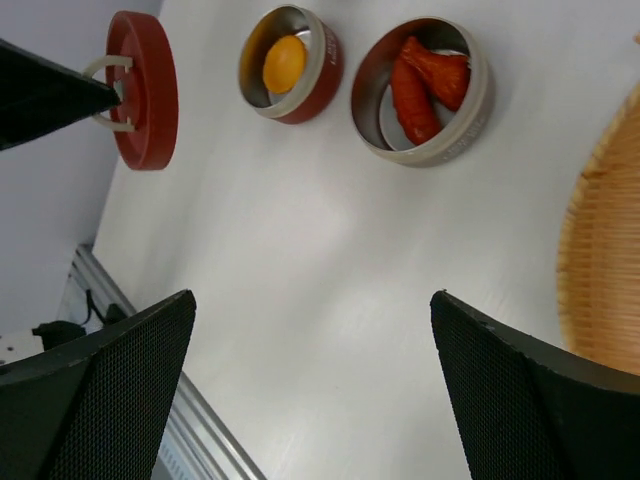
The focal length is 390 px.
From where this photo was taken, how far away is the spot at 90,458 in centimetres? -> 8.2 cm
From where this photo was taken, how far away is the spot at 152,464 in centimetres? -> 11.3 cm
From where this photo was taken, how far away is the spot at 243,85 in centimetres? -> 44.0 cm
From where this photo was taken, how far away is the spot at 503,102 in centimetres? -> 31.7 cm
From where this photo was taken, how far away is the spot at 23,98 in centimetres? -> 25.5 cm
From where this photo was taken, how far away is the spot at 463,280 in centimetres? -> 32.9 cm
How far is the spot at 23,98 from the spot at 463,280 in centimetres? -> 34.8 cm
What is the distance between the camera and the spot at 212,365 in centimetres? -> 52.5 cm
